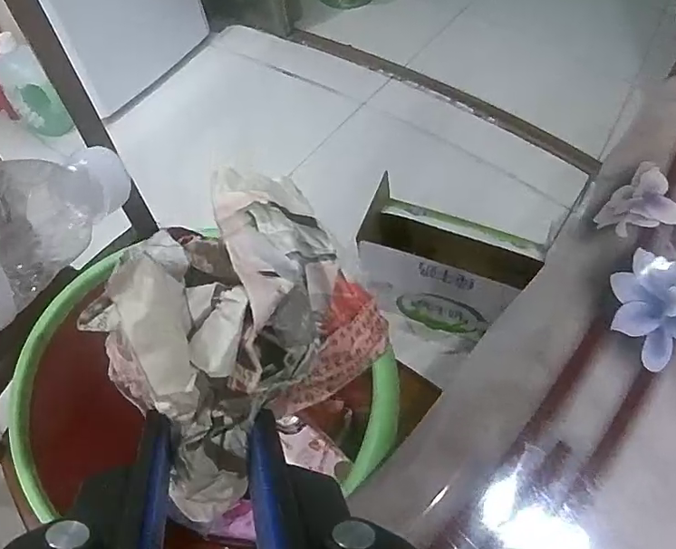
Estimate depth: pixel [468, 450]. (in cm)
It's 22.0 cm away.
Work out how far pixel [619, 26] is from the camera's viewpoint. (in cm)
Roughly 156.4 cm.
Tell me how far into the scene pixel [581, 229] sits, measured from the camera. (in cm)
Depth: 29.7 cm.
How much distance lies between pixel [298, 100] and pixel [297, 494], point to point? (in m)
Estimated: 1.437 m.
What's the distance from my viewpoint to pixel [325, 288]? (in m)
About 0.117 m from the camera.
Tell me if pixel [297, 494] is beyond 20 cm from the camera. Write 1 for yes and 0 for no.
0
